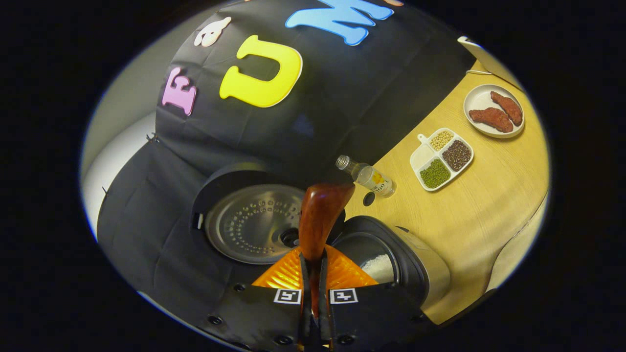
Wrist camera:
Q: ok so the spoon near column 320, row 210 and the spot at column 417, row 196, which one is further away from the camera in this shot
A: spot at column 417, row 196
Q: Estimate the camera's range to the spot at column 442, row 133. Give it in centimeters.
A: 31.1
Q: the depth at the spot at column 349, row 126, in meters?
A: 0.514
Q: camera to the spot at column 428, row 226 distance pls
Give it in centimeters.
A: 26.5
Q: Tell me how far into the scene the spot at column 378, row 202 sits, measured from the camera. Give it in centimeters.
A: 48.4
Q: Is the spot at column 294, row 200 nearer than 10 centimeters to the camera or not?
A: No.
